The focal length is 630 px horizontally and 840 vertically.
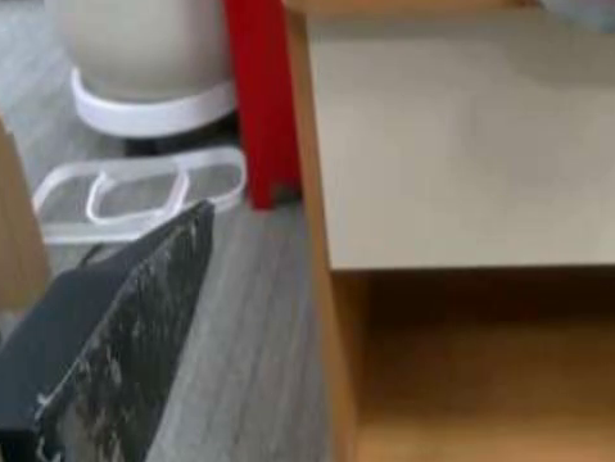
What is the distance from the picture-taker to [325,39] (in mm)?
370

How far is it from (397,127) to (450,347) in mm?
344

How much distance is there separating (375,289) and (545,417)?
0.236 m

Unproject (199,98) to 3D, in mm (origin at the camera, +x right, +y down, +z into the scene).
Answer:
(-179, -171, 1118)

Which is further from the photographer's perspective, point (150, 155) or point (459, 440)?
point (150, 155)

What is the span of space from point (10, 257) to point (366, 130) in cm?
66.6

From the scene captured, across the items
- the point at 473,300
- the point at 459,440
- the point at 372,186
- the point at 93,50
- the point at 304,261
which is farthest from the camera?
the point at 93,50

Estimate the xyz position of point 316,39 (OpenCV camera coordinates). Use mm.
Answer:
(6, -85, 372)

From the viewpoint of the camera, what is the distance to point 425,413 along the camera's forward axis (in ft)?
2.062

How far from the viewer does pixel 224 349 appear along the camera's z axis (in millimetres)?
839

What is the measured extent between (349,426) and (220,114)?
681 millimetres

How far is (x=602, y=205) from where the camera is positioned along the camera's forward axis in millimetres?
392

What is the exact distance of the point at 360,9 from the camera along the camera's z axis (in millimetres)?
351

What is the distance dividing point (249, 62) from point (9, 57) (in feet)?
3.007

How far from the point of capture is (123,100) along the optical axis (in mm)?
1119

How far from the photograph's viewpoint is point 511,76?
362mm

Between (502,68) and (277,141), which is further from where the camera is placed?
(277,141)

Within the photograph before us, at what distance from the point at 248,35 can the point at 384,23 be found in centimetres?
58.1

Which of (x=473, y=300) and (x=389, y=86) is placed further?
(x=473, y=300)

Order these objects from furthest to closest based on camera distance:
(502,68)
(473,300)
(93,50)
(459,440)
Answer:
(93,50)
(473,300)
(459,440)
(502,68)

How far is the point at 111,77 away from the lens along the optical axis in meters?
1.095

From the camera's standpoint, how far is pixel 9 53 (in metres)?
1.617

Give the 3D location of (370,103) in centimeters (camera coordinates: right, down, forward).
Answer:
(4.0, -5.9, 38.4)
